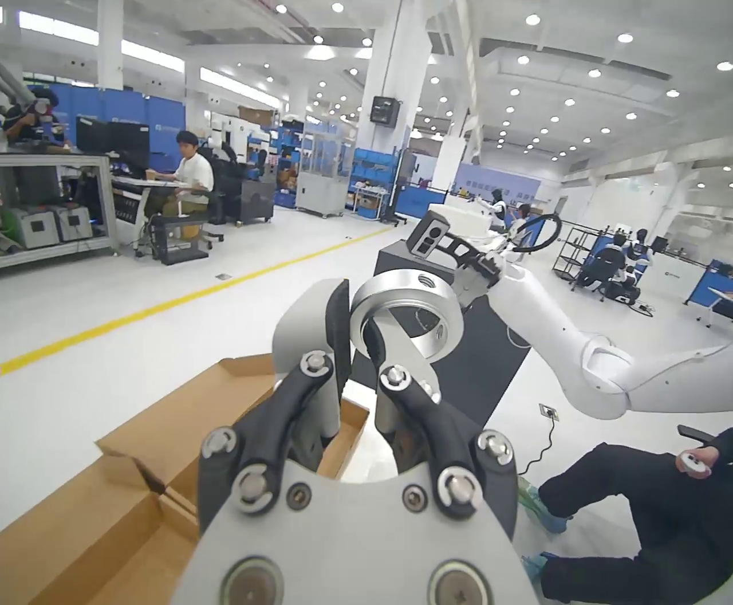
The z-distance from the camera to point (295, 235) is 4.5 m.
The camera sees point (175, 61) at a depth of 5.5 m.
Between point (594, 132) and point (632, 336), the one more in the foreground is point (632, 336).
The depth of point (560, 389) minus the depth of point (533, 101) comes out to -4.0 m.
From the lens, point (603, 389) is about 0.4 m away.
